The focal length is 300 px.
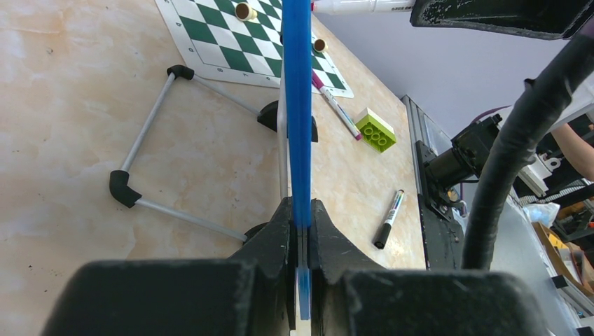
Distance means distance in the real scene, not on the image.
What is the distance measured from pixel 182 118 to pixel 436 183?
46.5 cm

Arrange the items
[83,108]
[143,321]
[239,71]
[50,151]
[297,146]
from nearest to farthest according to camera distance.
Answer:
[143,321] < [297,146] < [50,151] < [83,108] < [239,71]

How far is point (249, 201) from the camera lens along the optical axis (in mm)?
263

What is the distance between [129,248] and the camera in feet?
0.596

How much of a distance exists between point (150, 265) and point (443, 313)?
3.3 cm

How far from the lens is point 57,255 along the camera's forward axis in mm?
158

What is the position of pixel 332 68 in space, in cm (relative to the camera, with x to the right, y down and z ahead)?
(5.6, -18.4, 56.1)

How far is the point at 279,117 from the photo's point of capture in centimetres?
33.1

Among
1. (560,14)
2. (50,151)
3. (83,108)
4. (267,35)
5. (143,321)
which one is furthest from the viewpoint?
(267,35)

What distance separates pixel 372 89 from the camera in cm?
65.0

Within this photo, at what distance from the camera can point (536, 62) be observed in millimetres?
699

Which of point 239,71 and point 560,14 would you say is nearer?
point 560,14

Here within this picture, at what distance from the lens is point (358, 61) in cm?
69.7

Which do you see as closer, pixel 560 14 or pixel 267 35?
pixel 560 14

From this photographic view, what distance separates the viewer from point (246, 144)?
0.300 metres

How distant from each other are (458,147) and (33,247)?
55.1 cm

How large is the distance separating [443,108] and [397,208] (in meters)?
0.524

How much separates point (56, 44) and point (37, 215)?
140 mm

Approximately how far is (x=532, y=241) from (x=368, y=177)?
72.2 cm

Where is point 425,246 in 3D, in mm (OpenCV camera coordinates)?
(175, 111, 428)

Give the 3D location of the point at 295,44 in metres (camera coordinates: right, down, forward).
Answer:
(-0.001, -0.026, 0.064)

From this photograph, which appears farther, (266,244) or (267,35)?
(267,35)

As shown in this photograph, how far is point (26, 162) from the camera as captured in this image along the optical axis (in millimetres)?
171
